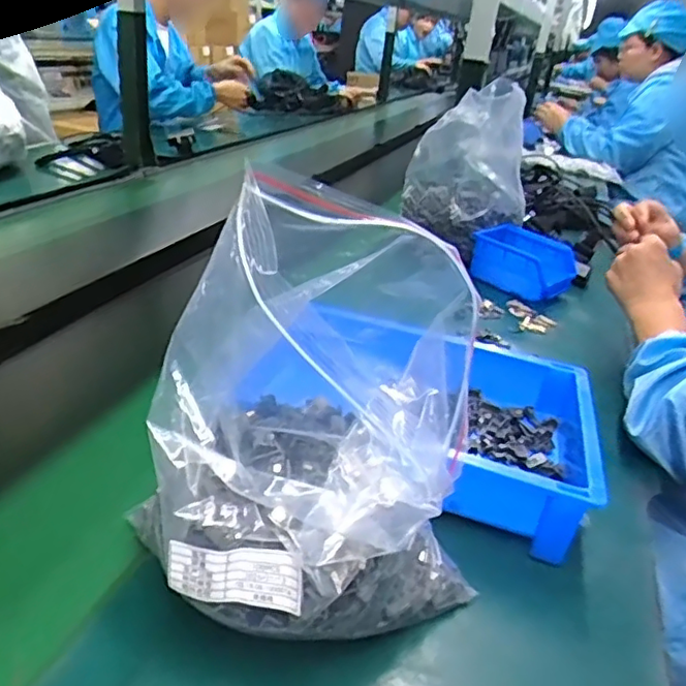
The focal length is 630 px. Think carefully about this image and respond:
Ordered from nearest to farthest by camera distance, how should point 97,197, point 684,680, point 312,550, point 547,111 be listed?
1. point 312,550
2. point 684,680
3. point 97,197
4. point 547,111

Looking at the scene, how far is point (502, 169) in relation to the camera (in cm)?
101.9

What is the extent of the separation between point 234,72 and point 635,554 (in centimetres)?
207.7

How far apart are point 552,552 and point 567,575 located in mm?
19

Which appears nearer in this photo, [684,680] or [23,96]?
[684,680]

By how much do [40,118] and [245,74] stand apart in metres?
0.769

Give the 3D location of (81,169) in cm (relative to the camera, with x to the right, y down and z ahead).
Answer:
(-62.8, -41.5, 151.2)

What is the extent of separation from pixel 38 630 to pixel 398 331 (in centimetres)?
28.2

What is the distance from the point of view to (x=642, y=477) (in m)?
0.607

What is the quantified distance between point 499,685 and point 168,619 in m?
0.207

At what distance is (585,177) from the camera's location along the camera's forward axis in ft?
6.527

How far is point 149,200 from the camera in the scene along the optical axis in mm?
1351

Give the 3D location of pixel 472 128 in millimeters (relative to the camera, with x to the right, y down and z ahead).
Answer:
(216, -357, 1051)

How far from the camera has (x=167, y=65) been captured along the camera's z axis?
2090 millimetres

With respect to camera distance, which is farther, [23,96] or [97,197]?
[23,96]

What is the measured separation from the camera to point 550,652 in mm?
419

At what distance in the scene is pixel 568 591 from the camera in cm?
46.1

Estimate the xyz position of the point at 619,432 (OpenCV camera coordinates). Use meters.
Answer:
(0.283, 0.092, 0.646)

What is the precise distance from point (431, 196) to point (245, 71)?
4.446ft

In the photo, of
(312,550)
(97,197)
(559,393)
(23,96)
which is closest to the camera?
(312,550)

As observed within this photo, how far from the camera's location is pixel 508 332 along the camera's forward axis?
0.861 metres

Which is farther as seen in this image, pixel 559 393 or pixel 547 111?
pixel 547 111

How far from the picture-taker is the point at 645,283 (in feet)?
2.355
